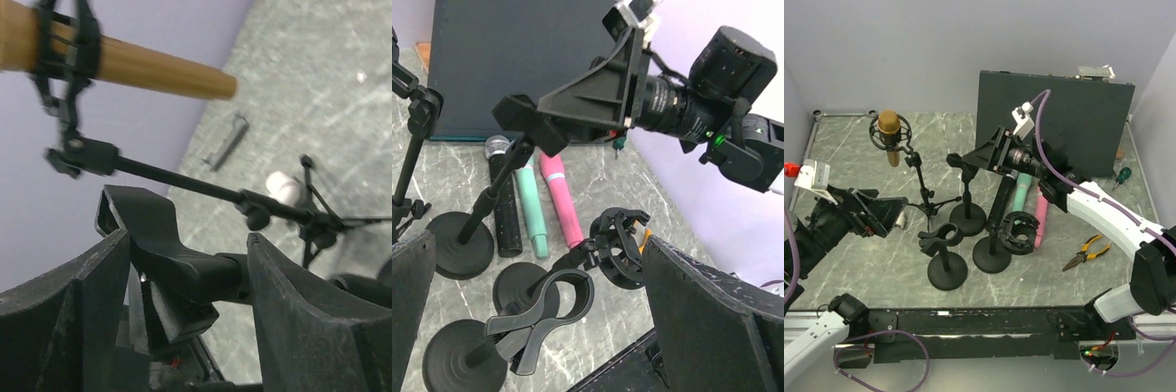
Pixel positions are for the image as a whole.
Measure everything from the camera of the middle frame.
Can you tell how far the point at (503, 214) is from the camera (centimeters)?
57.3 cm

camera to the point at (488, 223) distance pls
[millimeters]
575 mm

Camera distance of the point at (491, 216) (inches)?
23.2 in

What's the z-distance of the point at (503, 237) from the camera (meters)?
0.550 m

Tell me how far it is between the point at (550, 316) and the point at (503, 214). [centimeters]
30.1 cm

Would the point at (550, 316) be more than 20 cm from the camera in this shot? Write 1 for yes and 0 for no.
1

